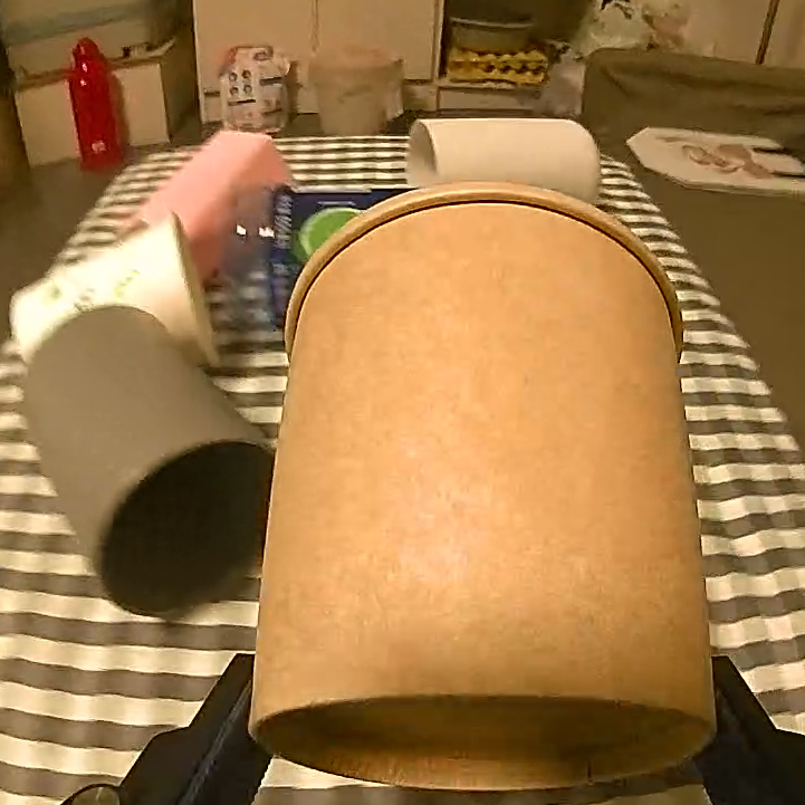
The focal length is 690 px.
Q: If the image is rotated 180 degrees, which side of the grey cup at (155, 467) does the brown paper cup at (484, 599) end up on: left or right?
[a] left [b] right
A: a
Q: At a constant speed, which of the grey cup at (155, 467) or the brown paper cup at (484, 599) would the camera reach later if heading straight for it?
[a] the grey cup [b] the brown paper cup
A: a
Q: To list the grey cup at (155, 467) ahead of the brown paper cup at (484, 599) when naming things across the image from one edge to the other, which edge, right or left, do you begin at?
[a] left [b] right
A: a
